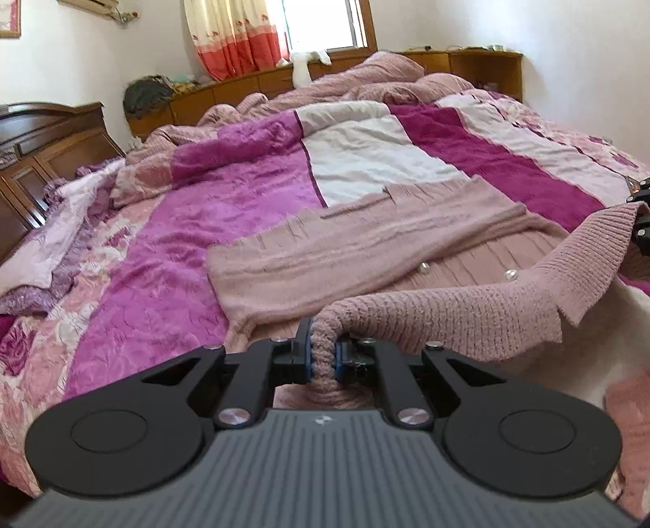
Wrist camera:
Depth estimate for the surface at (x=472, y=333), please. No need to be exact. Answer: Approx. 135 millimetres
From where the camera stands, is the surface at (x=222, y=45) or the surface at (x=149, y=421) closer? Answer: The surface at (x=149, y=421)
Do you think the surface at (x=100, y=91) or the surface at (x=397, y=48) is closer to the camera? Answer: The surface at (x=100, y=91)
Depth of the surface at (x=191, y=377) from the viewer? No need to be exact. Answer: Approx. 73 millimetres
